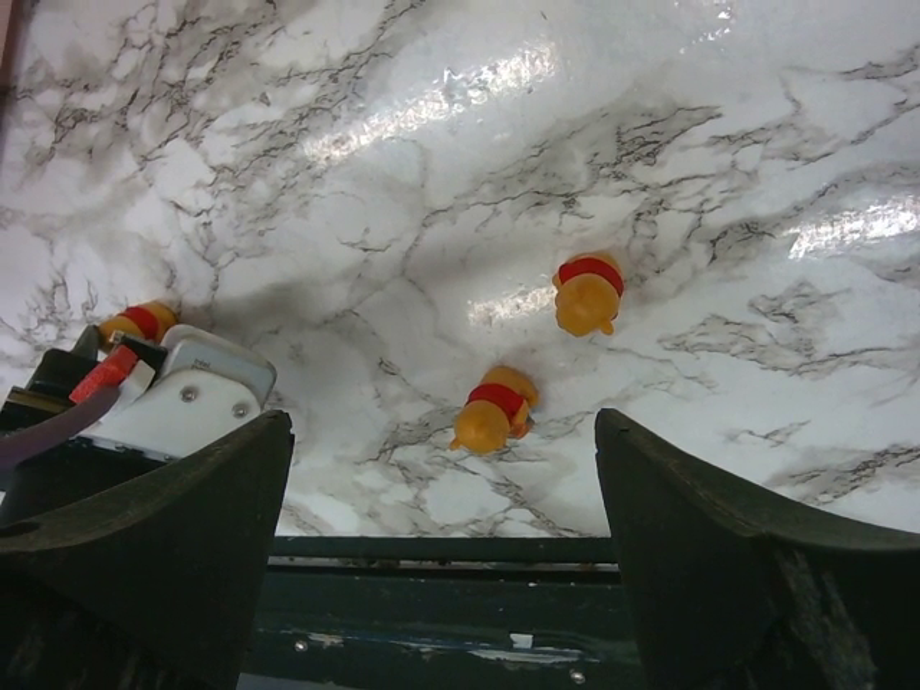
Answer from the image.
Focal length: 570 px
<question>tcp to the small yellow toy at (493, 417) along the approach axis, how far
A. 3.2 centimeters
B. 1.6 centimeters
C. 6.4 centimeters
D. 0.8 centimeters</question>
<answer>C</answer>
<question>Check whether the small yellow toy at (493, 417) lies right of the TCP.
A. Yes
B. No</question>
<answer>A</answer>
